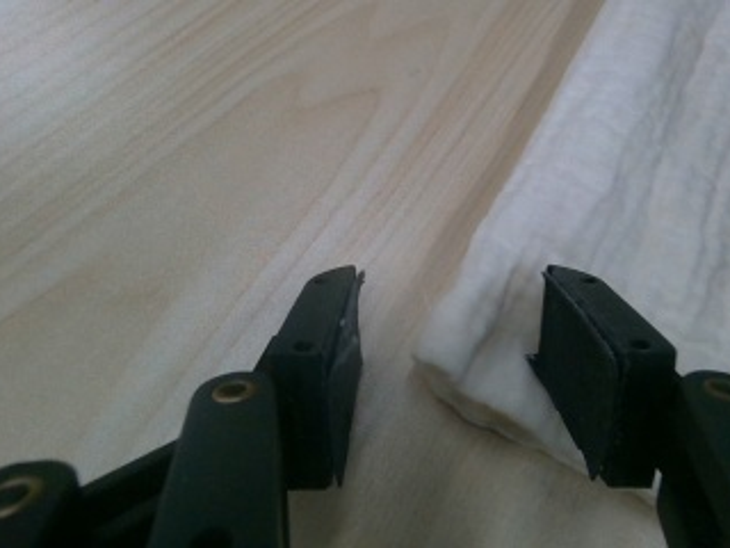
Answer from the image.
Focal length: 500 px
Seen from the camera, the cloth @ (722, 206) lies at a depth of 12.8 centimetres.
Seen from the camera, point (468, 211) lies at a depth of 12.9 centimetres.
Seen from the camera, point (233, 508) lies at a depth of 5.1 centimetres.
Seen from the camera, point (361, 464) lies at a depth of 10.1 centimetres.
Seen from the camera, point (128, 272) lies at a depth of 11.4 centimetres.
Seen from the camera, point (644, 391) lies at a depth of 6.6 centimetres.
